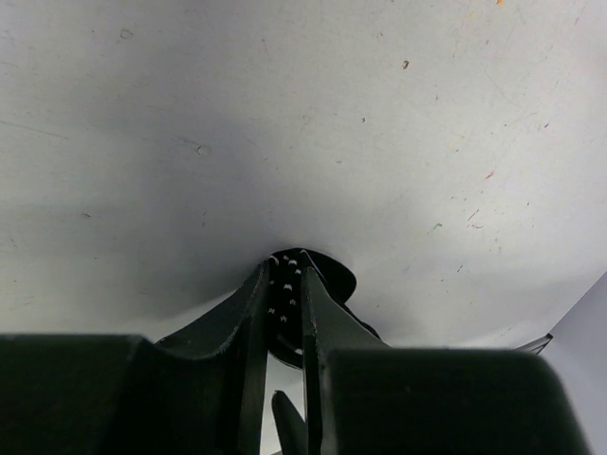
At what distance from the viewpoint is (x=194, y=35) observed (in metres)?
0.089

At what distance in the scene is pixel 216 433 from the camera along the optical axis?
6.5 centimetres

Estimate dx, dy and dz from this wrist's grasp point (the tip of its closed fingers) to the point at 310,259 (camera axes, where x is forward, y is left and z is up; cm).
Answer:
(0.6, -0.9, 0.5)

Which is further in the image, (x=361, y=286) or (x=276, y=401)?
(x=361, y=286)

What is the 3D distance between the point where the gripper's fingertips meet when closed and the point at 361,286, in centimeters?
6.5

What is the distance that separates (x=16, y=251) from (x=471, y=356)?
4.38 inches

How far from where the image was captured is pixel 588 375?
2.003 ft

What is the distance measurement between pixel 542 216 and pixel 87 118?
0.300m

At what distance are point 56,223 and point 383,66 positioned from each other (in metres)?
0.109

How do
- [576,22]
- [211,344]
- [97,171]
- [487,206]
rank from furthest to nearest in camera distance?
[487,206] > [576,22] > [97,171] > [211,344]

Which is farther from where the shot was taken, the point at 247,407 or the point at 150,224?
the point at 150,224

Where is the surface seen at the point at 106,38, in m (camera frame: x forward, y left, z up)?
(0.080, 0.043, 0.042)

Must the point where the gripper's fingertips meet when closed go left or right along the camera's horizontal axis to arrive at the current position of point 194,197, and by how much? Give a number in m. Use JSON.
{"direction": "left", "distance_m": 0.027}

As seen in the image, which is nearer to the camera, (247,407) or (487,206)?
(247,407)

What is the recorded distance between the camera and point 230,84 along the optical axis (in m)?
0.100

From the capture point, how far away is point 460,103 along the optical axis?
0.501 ft

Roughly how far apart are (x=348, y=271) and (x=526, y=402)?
14.8cm

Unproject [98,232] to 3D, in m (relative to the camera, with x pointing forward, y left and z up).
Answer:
(0.106, 0.059, -0.001)

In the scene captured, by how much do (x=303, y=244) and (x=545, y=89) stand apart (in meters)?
0.142

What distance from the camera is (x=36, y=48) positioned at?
7.5cm

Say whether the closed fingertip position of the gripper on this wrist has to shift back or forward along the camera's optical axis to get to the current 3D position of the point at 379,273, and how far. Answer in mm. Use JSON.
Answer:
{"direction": "forward", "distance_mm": 53}

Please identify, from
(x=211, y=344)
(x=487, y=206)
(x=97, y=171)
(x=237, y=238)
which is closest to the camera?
(x=211, y=344)

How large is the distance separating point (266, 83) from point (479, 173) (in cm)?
13.7

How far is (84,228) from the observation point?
103 mm

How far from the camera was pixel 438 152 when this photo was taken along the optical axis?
0.540 ft

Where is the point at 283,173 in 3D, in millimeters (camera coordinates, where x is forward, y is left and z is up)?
(128, 7, 19)

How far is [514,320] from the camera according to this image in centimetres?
43.0
